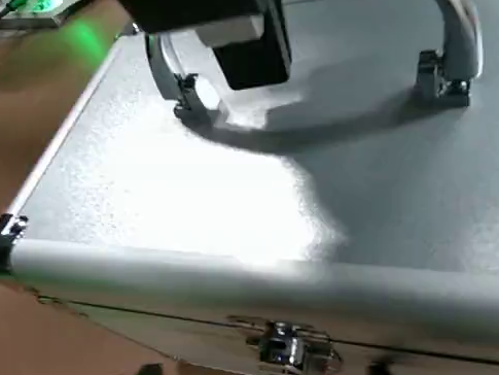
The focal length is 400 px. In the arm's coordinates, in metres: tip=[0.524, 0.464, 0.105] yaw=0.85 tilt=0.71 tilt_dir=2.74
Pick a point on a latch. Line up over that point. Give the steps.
Latch: at (292, 352)
Going straight down, the gripper lands at: (268, 371)
Error right in the picture ≈ 0.017 m
Error up in the picture ≈ -0.001 m
Picture right, in the arm's axes = (cos(yaw), sin(yaw)) = (cos(0.85), sin(0.85)) = (0.660, 0.751)
Picture up, in the arm's axes = (-sin(yaw), cos(yaw)) = (-0.751, 0.660)
Move = error right · picture right + error up · picture up = 0.017 · (0.660, 0.751) + (-0.001) · (-0.751, 0.660) = (0.012, 0.012) m
New position = tip + move = (0.524, 0.464) + (0.012, 0.012) = (0.536, 0.476) m
Length of the move = √(0.012² + 0.012²) = 0.017 m
Lined up before the move (within 0.02 m)? 0.017 < 0.02, so yes
